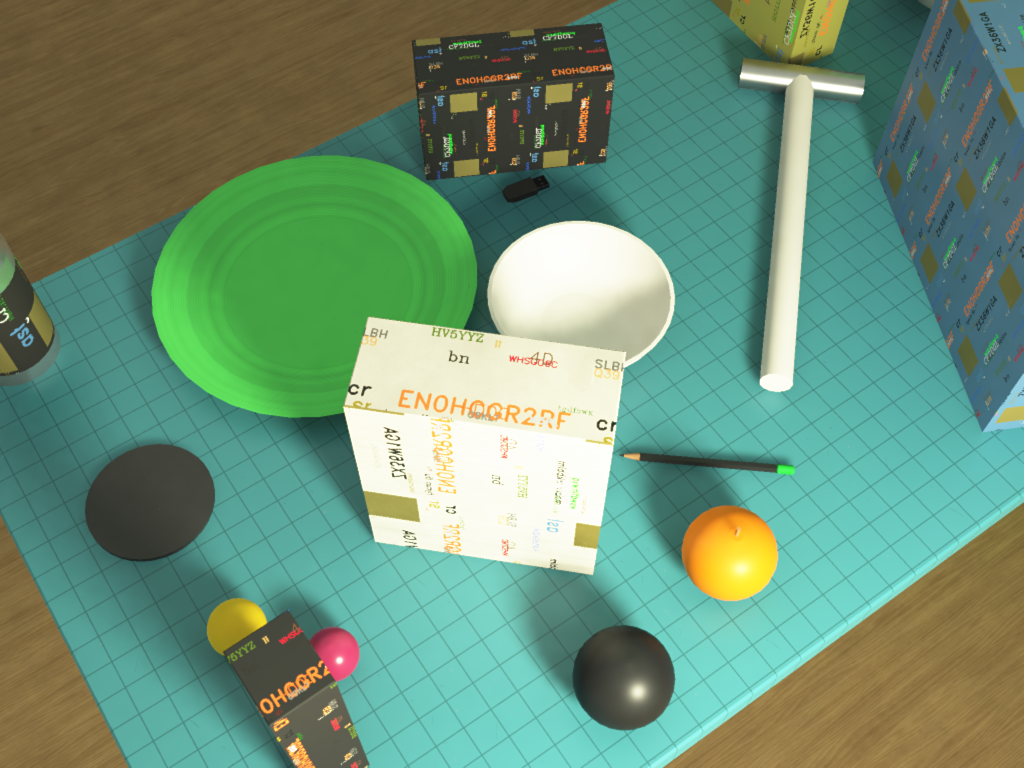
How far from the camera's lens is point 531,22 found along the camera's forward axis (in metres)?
2.509

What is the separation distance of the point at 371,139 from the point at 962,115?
1.626 ft

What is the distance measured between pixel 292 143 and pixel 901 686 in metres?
1.481

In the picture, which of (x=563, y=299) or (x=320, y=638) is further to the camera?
(x=563, y=299)

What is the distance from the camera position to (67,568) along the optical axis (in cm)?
84.7

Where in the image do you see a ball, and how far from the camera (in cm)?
(623, 677), 74.0 cm

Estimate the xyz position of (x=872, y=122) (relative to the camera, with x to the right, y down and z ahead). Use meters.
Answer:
(0.327, -0.237, 1.074)

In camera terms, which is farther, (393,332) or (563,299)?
(563,299)

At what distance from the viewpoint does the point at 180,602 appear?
0.833 meters

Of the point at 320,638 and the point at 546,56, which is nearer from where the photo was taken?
the point at 320,638

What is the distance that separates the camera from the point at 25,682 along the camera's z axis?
5.797ft

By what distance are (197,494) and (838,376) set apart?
1.640 feet

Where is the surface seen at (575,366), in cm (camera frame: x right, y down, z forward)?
(3.8, -1.0, 70.6)

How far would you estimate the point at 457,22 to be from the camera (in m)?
2.509

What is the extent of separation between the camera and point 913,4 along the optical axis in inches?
45.48

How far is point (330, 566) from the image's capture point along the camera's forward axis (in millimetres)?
848

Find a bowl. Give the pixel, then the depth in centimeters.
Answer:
(582, 289), 97.0 centimeters

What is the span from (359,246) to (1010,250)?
505mm

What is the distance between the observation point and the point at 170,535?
856mm
